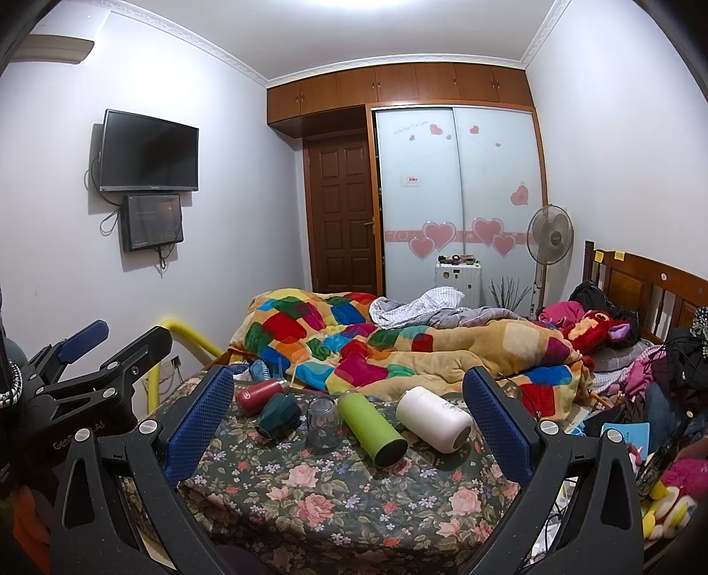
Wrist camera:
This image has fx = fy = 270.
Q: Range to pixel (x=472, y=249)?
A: roughly 6.8 ft
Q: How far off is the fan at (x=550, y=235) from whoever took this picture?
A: roughly 4.6 ft
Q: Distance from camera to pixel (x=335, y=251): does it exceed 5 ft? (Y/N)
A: Y
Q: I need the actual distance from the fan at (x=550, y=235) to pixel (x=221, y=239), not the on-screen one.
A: roughly 7.5 ft
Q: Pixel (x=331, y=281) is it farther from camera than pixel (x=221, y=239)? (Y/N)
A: Y
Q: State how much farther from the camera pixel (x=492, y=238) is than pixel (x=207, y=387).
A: roughly 6.2 ft
